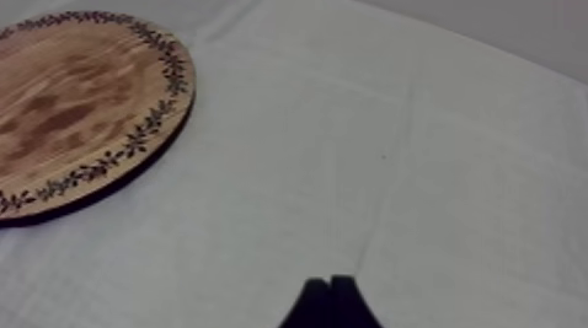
1. Along the viewing direction, how far away is pixel 85,289? [meters] Format: JSON
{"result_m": 0.270}
2. So how far away from us is the board @ 43,111 in this picture? [meters] Format: JSON
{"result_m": 0.374}
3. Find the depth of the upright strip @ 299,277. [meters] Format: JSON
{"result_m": null}
